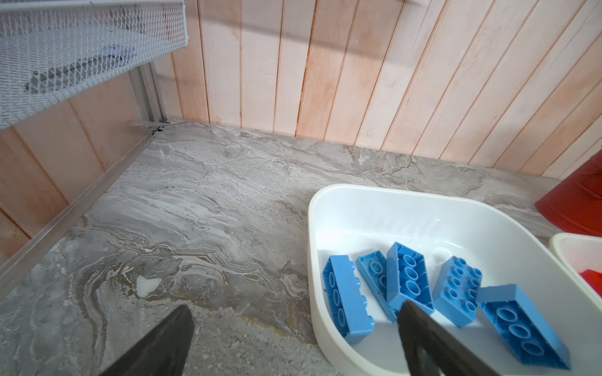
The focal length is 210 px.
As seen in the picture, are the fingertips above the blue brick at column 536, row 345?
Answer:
Yes.
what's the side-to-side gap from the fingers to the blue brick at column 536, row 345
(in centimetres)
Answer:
Right by 20.2 cm.
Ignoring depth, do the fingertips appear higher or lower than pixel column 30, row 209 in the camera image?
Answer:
Lower.
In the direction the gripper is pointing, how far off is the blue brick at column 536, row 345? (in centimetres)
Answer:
4.0 cm.
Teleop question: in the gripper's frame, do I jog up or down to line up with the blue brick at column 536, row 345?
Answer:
Down.
